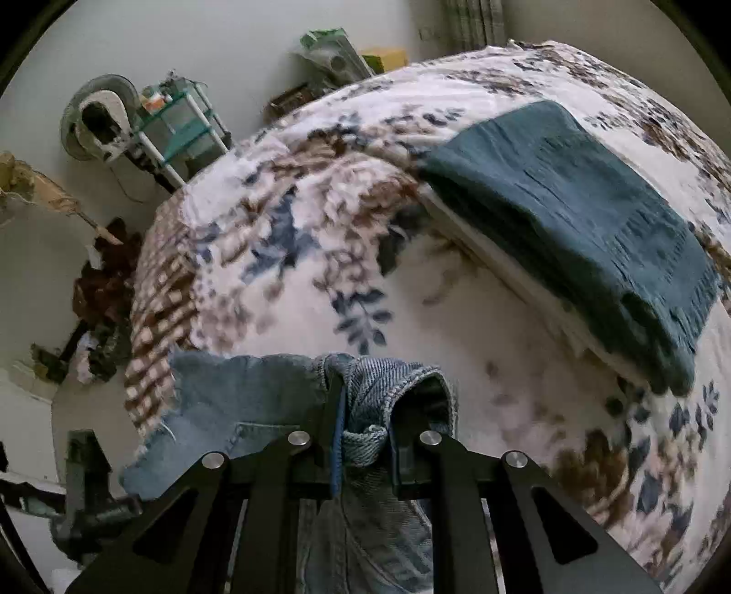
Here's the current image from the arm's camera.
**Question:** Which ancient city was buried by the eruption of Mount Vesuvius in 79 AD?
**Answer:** Pompeii

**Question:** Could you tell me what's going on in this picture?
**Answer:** A gripper is holding a piece of denim clothing over a bed with a floral cover, with a fan and a small shelf in the background.

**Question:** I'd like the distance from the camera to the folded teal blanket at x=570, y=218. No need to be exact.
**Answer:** 16 cm

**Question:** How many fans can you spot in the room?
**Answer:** There is one fan.

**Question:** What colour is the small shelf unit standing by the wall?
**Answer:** Teal and white

